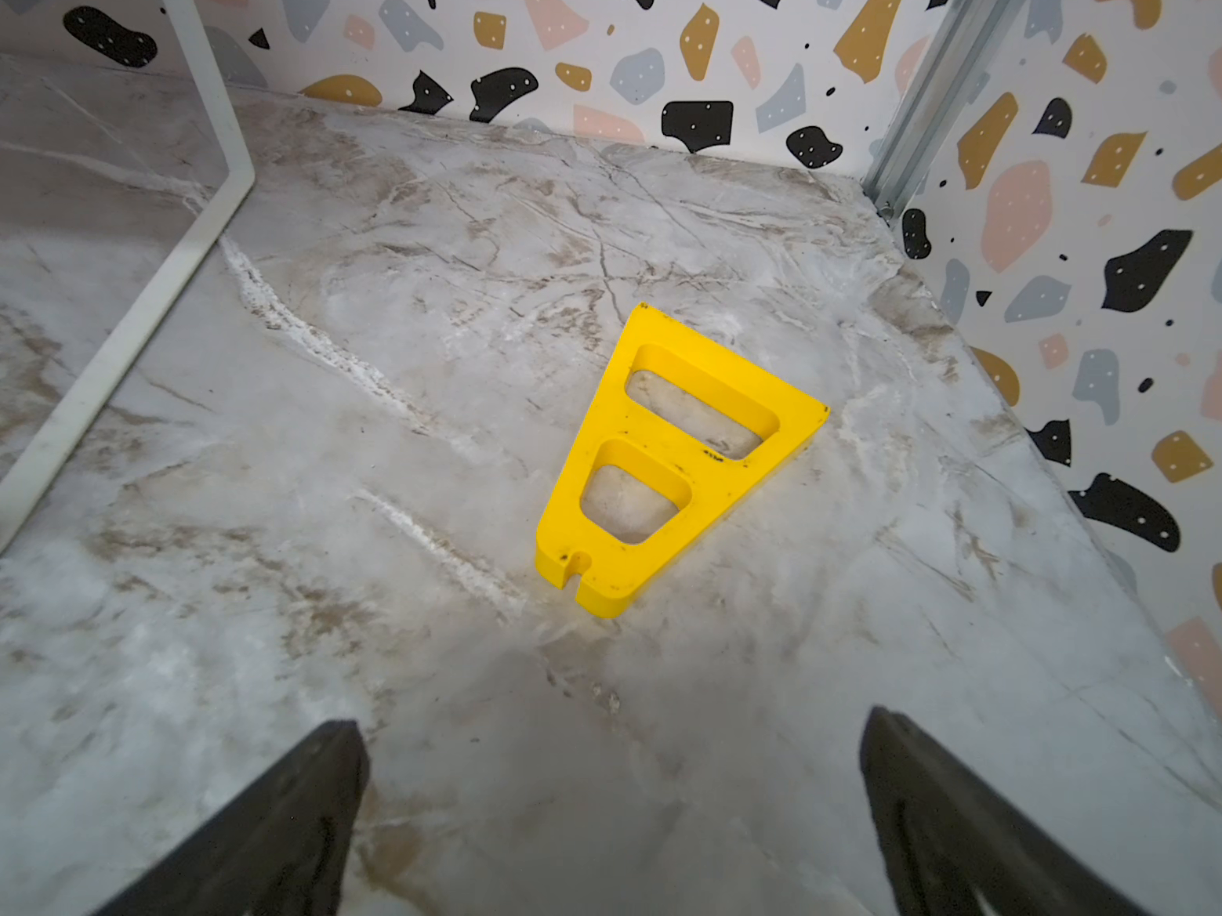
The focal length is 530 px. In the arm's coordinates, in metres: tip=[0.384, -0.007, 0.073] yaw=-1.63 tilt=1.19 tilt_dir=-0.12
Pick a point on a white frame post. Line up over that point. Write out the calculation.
White frame post: at (11, 502)
Spot straight below the gripper: (583, 803)
Error right in the picture: about -0.175 m
Error up in the picture: about 0.065 m
Picture right, in the arm's axes = (cos(yaw), sin(yaw)) = (cos(-1.63), sin(-1.63)) = (-0.059, -0.998)
Picture up, in the arm's axes = (-sin(yaw), cos(yaw)) = (0.998, -0.059)
Move = error right * picture right + error up * picture up = -0.175 * (-0.059, -0.998) + 0.065 * (0.998, -0.059) = (0.075, 0.171) m
Target = tip + move = (0.384, -0.007) + (0.075, 0.171) = (0.459, 0.164) m
Distance to move = sqrt(0.075^2 + 0.171^2) = 0.187 m
Lined up before the move (within 0.02 m)? 0.187 >= 0.02, so no
